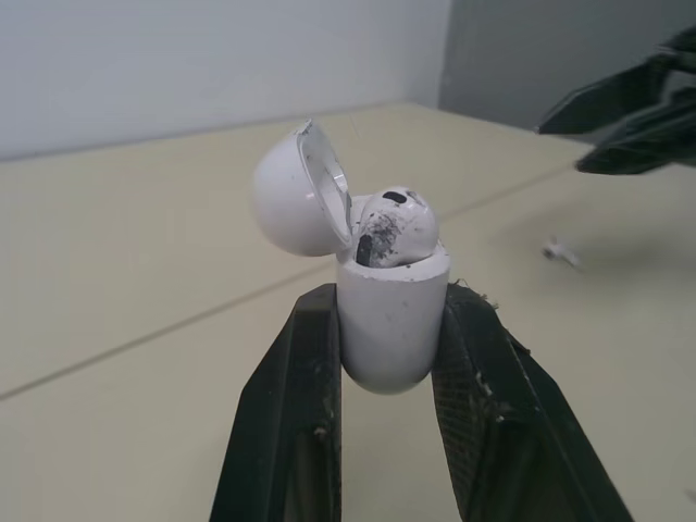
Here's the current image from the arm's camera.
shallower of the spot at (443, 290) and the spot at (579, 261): the spot at (443, 290)
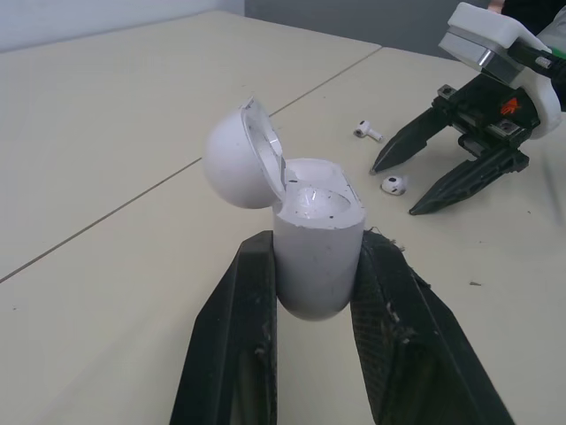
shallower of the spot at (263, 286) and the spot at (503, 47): the spot at (263, 286)
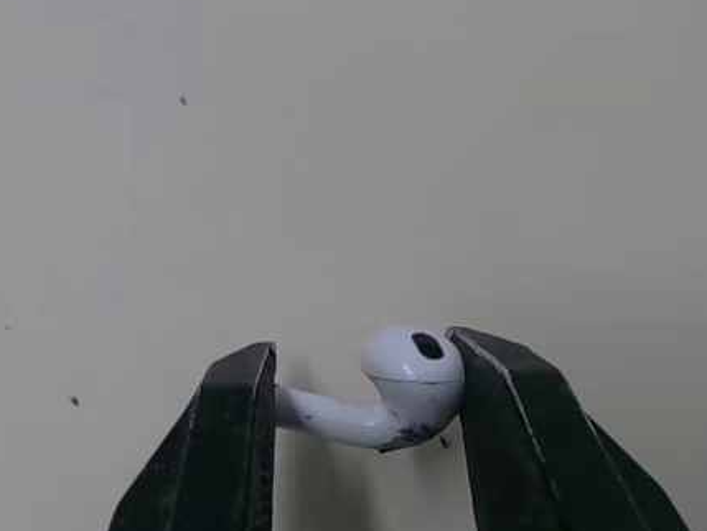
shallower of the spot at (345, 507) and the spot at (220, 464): the spot at (220, 464)
